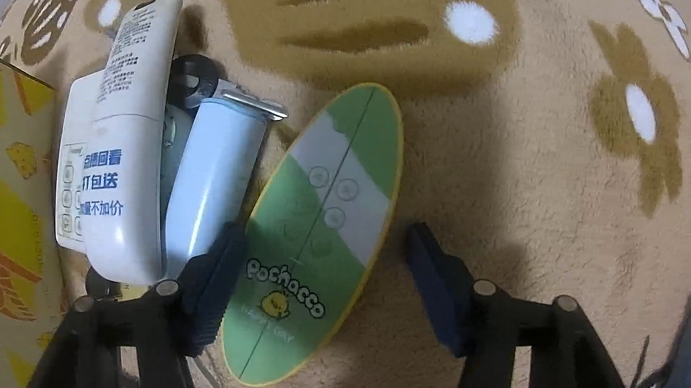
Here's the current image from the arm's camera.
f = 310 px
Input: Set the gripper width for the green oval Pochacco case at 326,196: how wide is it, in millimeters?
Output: 52mm
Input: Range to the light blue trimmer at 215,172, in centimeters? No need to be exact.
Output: 11cm
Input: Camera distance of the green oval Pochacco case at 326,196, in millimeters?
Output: 117mm
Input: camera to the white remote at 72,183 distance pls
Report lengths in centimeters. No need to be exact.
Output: 13cm
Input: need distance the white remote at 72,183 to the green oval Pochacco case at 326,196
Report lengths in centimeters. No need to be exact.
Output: 15cm
